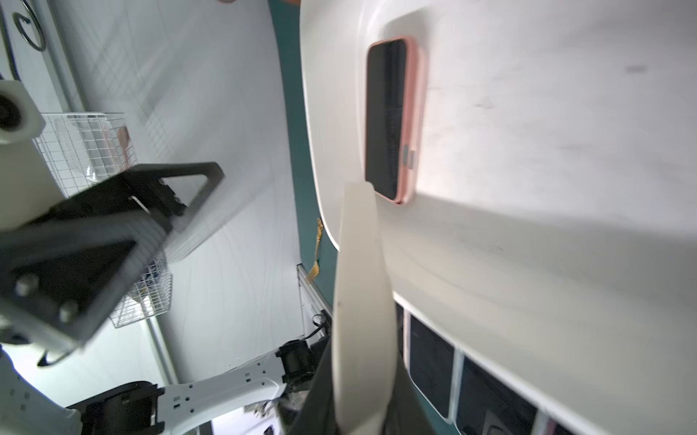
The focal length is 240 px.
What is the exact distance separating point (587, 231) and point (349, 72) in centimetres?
25.7

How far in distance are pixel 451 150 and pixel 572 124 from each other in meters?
0.086

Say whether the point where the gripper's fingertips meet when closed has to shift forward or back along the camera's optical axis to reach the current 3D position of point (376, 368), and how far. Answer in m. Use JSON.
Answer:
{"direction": "back", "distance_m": 0.036}

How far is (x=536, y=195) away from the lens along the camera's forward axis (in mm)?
171

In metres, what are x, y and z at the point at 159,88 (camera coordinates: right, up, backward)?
(-0.424, 0.252, -0.530)

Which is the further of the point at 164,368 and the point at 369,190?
the point at 164,368

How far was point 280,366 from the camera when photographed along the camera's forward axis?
473 mm

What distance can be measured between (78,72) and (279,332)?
79.3cm

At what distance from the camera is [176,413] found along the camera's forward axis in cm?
35.7

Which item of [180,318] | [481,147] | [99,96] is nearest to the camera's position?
[481,147]

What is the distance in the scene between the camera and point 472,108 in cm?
19.9

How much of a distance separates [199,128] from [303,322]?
0.628 m

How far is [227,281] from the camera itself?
0.716 metres

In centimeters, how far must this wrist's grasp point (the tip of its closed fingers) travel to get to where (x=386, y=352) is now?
4.0

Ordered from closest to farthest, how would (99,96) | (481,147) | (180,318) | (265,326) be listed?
(481,147) → (99,96) → (180,318) → (265,326)

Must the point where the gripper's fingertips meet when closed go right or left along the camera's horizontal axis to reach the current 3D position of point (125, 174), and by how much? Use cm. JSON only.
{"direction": "left", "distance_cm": 18.6}

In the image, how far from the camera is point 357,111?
30.0 cm

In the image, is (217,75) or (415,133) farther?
(217,75)

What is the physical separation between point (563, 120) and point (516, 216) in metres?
0.066

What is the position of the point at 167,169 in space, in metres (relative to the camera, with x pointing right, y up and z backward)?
(-0.159, 0.034, -0.207)

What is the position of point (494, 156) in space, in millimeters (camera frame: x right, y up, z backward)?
(109, 40, -191)

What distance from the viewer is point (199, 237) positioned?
64.9 centimetres

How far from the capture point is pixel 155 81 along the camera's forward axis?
524 millimetres

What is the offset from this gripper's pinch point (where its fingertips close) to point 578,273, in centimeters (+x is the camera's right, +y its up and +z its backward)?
(14.1, 1.5, -5.9)

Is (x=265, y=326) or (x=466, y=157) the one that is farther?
(x=265, y=326)

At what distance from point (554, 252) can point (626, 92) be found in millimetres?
92

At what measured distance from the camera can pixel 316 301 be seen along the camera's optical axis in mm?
663
